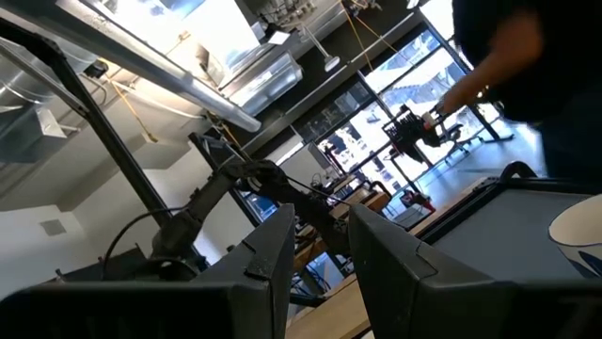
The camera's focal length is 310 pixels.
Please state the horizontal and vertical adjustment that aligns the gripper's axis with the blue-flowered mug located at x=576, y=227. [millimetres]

The sideways and vertical offset from the gripper's axis to the blue-flowered mug located at x=576, y=227 is 233 millimeters to the right and 86 millimeters down.

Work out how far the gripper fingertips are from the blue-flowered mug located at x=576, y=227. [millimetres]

Measured at the fingertips, my distance to the blue-flowered mug located at x=576, y=227 is 286 millimeters.

